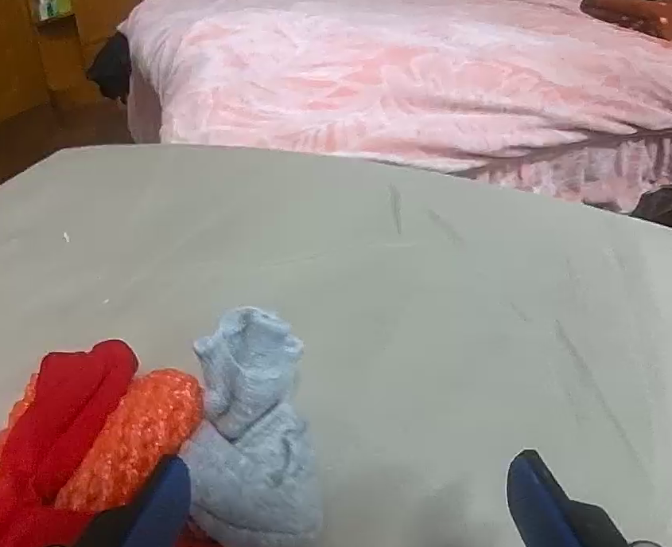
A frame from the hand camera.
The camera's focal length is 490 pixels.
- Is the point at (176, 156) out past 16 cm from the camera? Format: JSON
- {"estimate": true}
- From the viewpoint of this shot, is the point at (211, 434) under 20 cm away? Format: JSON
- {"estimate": true}
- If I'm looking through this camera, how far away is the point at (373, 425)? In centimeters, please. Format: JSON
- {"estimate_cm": 17.1}
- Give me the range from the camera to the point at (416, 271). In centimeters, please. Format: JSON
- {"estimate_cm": 24.1}
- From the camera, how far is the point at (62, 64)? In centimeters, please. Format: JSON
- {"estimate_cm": 259.6}
